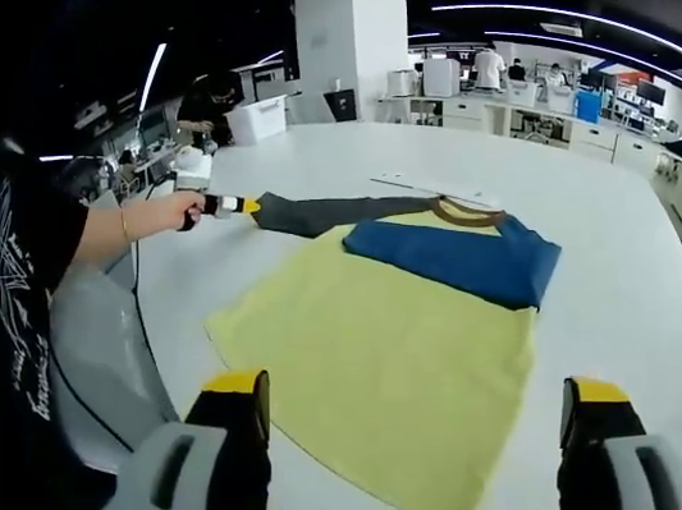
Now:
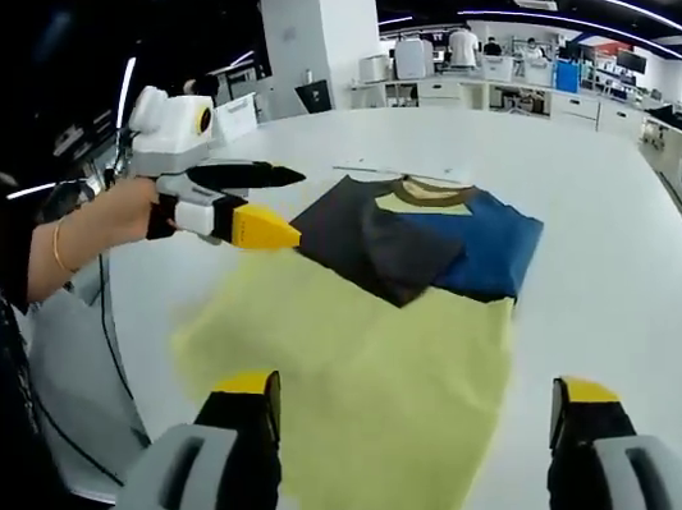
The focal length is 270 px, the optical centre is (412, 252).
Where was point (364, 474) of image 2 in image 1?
[403, 453]
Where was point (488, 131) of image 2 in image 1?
[511, 157]
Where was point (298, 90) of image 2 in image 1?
[327, 96]
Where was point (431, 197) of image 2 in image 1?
[466, 217]
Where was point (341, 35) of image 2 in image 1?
[371, 46]
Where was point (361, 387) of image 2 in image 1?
[403, 376]
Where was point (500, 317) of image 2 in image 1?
[525, 324]
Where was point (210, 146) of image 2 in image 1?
[237, 142]
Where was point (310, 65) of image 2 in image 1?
[339, 73]
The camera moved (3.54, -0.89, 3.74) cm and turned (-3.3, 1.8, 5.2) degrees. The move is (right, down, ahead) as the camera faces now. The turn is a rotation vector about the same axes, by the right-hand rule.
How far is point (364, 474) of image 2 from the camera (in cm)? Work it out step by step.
Same point in image 1: (403, 453)
Lens distortion: too large to triangulate
Estimated depth ≈ 13.9 cm
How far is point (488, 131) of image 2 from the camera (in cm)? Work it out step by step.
Same point in image 1: (511, 157)
Lens distortion: too large to triangulate
Estimated depth ≈ 66.5 cm
